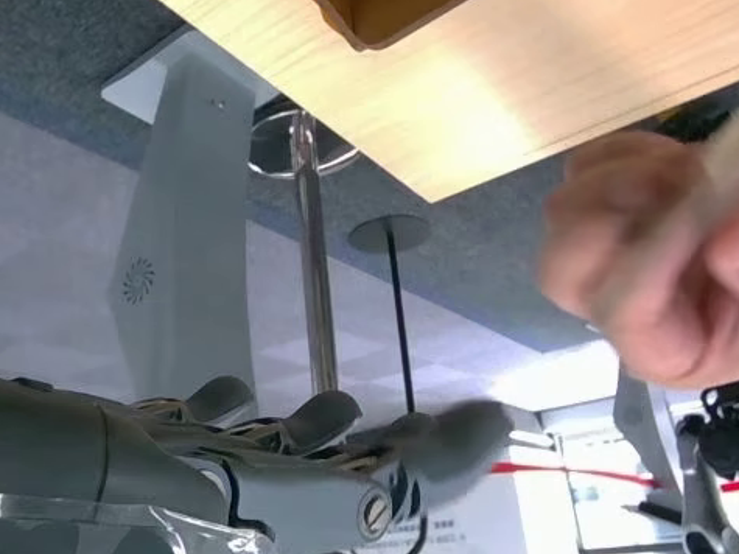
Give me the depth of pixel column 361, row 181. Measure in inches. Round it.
80 inches
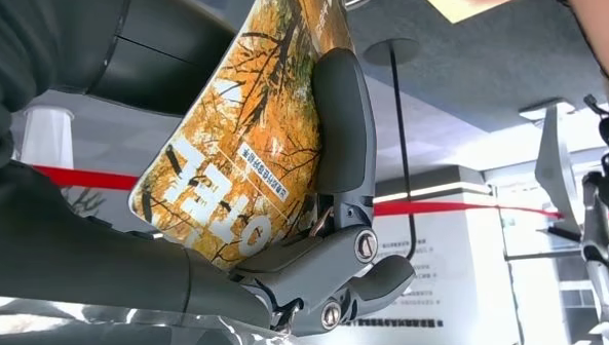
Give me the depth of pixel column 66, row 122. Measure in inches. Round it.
106 inches
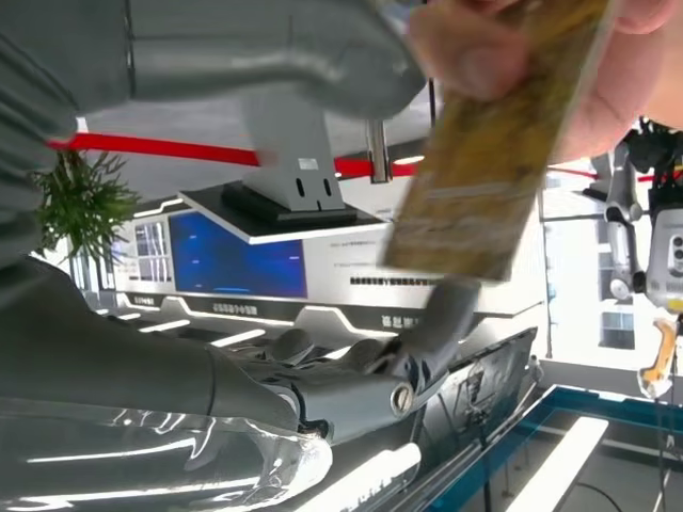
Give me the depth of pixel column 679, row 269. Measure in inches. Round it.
56 inches
